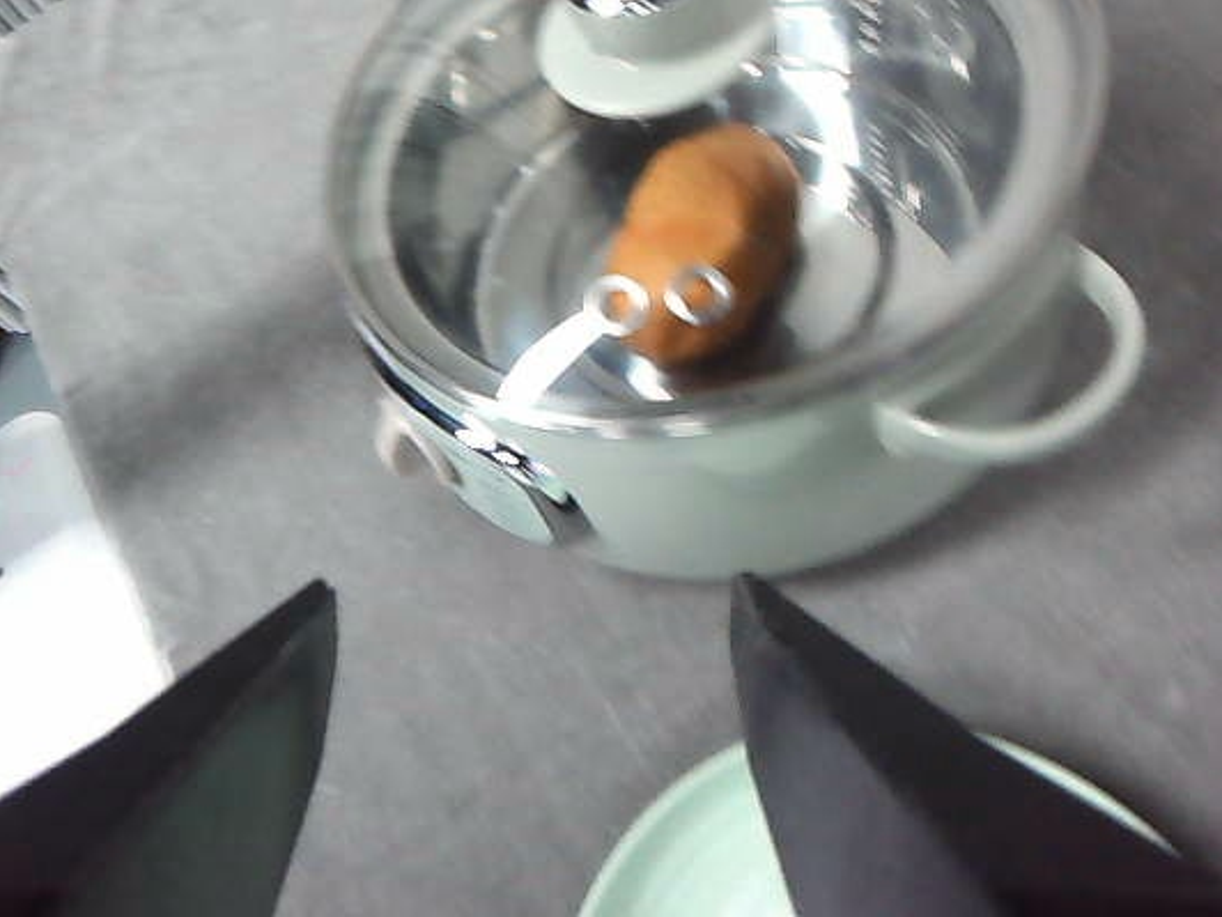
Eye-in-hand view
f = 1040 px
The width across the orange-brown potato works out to 6.0 cm.
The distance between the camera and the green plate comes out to 33.3 cm.
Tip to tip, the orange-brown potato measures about 8.9 cm.
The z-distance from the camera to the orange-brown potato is 34.6 cm.
